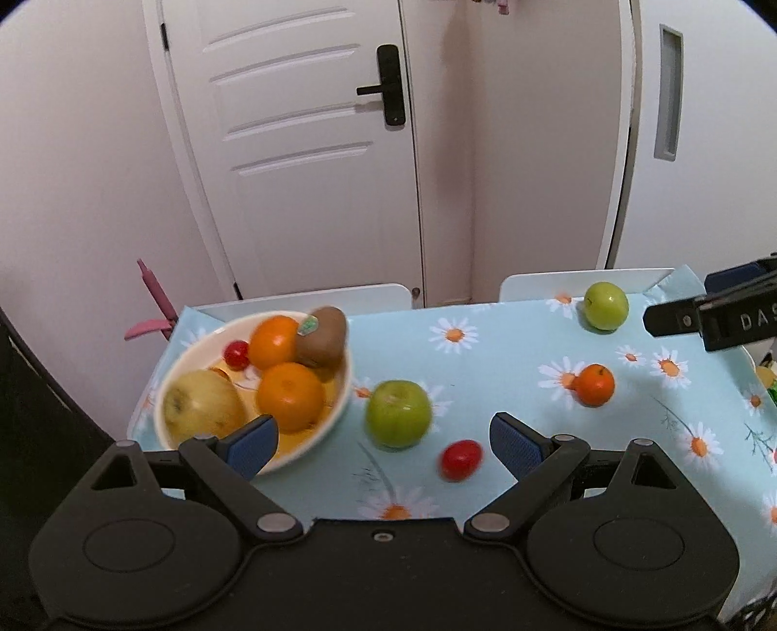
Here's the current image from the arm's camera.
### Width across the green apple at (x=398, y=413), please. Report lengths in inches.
~2 in

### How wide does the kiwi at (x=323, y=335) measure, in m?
~0.04 m

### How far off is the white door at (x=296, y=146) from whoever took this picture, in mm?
~1056 mm

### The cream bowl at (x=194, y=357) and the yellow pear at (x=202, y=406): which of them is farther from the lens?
the cream bowl

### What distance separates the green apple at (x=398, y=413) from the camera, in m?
~0.26 m

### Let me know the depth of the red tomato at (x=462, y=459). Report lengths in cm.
~25 cm

